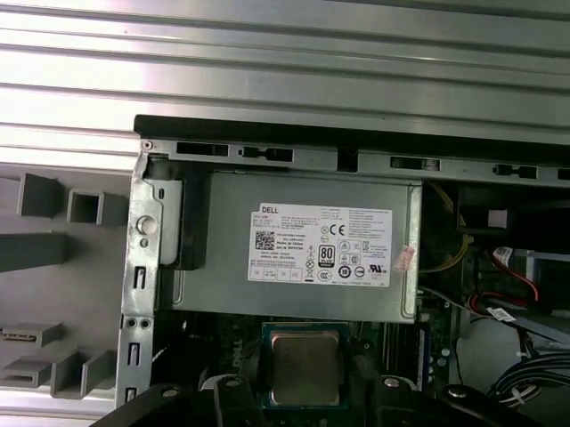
Of the spot at (200, 134) and the spot at (19, 62), the one farther from the camera is the spot at (19, 62).
Seen from the camera, the spot at (344, 169) lies at a depth of 19 cm.
distance from the spot at (19, 62) to the spot at (344, 169) is roughly 37 cm
In camera coordinates, the spot at (294, 118) has a depth of 36 cm.
By my estimate, the spot at (403, 13) is 36 cm from the camera.
Compared with the spot at (486, 216), the spot at (193, 114) is farther from the lens by 15 cm.
